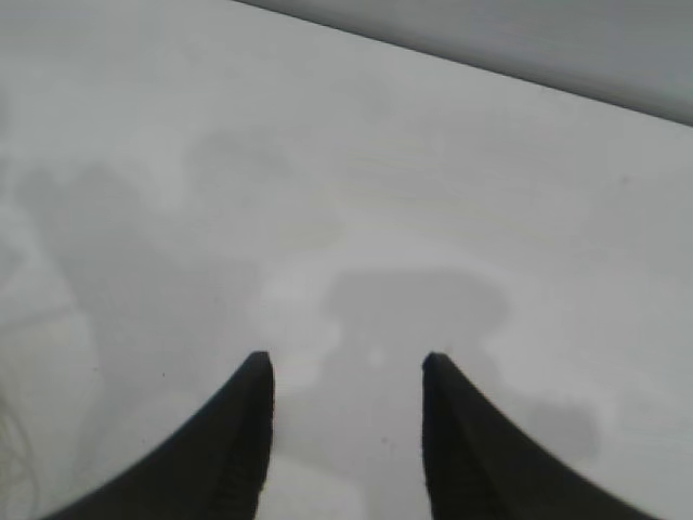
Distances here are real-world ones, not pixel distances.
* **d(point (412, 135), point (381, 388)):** 5.5 inches.
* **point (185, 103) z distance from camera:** 13.1 inches.
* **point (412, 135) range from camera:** 12.3 inches.
